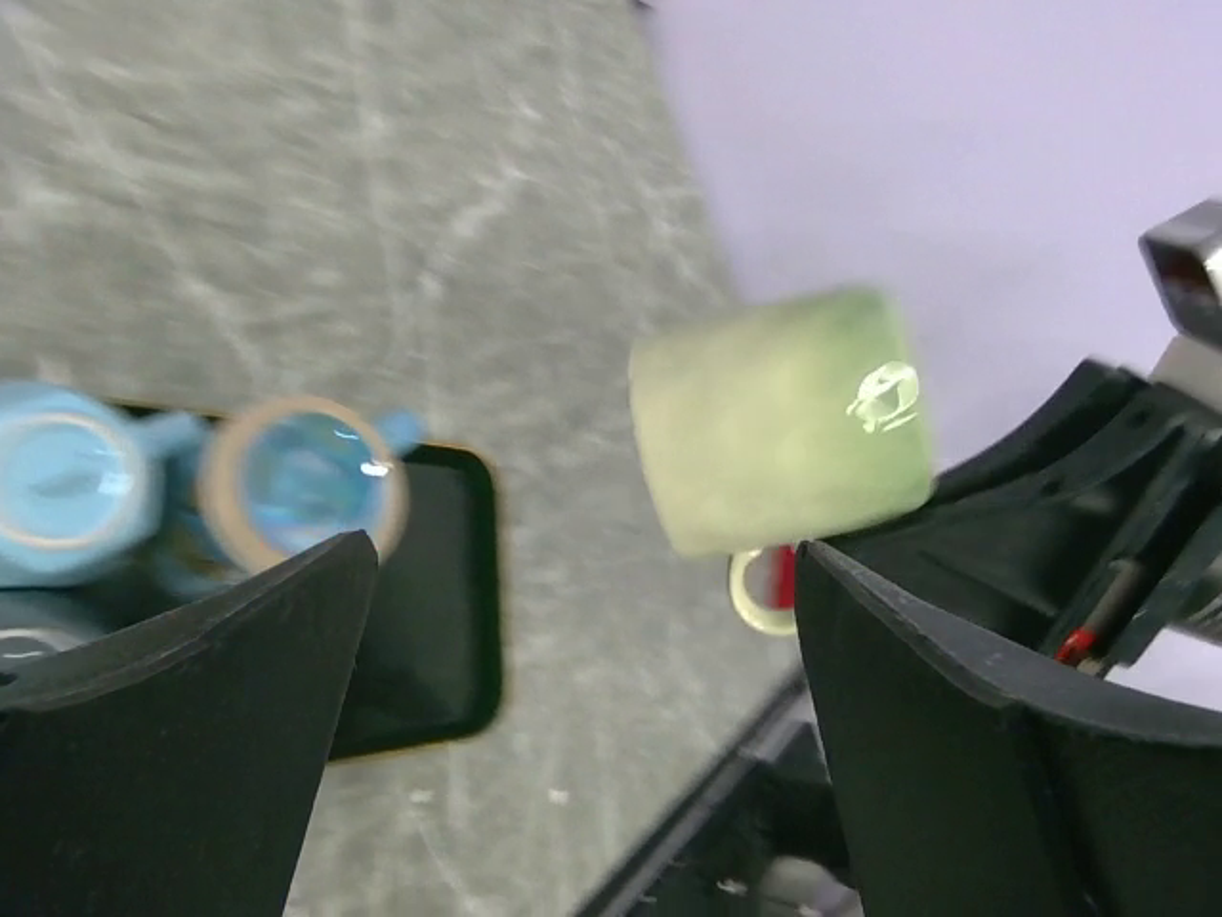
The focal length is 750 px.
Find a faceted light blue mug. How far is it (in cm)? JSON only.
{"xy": [83, 467], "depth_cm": 25.6}
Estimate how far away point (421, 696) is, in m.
0.452
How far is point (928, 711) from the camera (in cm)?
8.5
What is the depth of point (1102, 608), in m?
0.244
